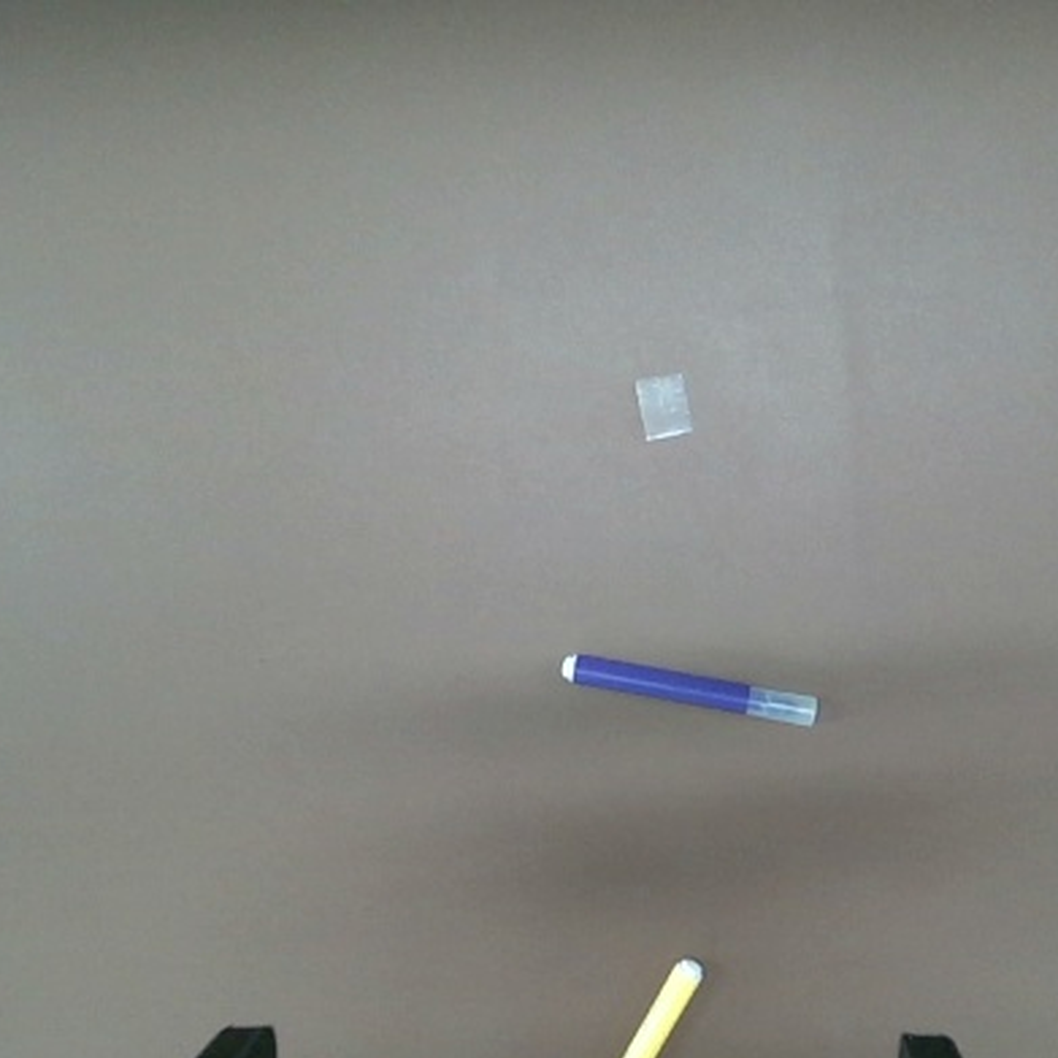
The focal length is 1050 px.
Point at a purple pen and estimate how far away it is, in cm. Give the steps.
Pixel: (634, 677)
Opposite edges: (563, 665), (816, 712)
Size in the image = sqrt((816 - 563)**2 + (712 - 665)**2) = 257 px
Actual size ~ 13.3 cm
Distance = focal length * actual size / size in the image = 1050 * 13.3 / 257 = 54.3 cm
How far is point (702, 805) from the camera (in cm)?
56.0
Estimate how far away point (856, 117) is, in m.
0.50
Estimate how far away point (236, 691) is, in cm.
56.3
